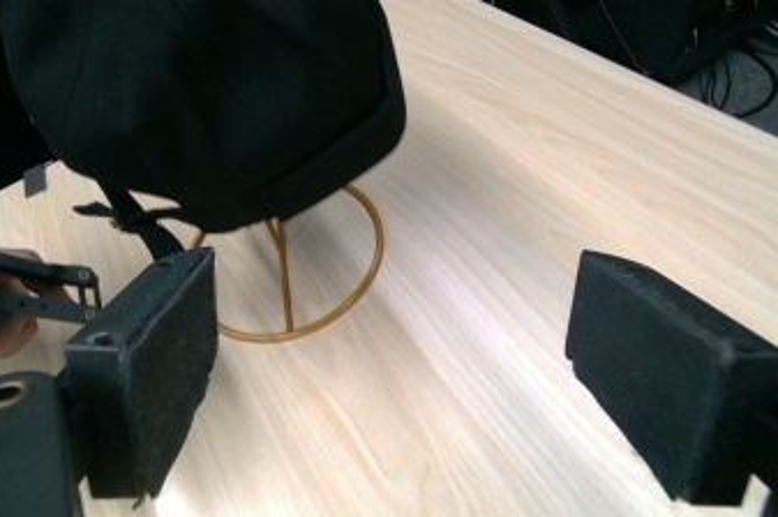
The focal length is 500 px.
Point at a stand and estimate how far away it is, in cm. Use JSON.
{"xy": [317, 275], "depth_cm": 37.0}
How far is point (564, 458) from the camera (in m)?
0.26
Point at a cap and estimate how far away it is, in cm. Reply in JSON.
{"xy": [204, 81], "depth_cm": 20.3}
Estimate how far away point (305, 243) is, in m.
0.39
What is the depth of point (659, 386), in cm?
7.5
